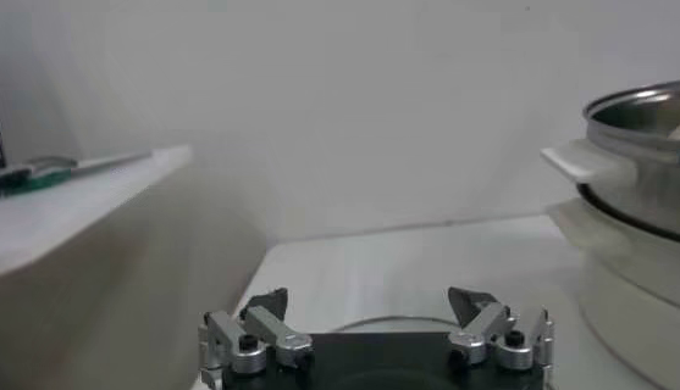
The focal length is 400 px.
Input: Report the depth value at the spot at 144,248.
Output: 75.6 cm.
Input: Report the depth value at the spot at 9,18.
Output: 63.0 cm.
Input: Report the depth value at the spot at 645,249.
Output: 30.3 cm.
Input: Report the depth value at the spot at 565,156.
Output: 34.0 cm.
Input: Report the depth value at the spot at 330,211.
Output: 70.0 cm.
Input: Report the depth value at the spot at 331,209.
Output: 69.8 cm.
